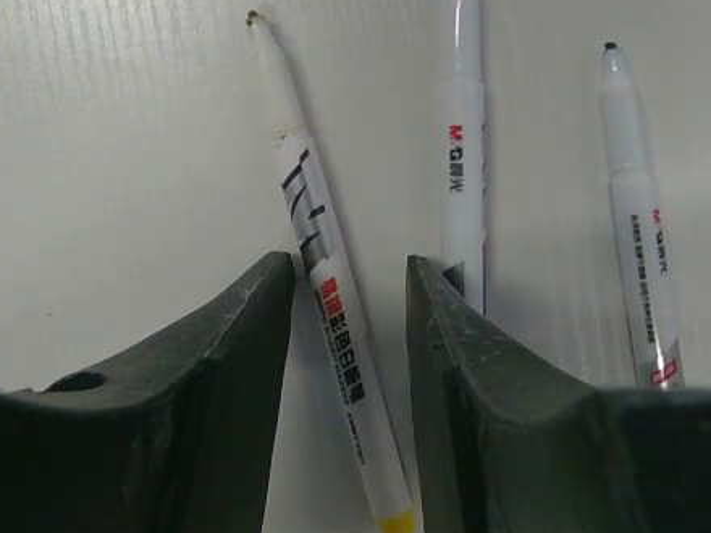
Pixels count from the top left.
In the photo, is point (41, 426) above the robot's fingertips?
no
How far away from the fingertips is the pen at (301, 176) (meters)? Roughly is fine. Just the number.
0.03
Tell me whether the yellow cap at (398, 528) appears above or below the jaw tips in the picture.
below
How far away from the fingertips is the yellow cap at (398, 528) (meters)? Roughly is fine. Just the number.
0.07
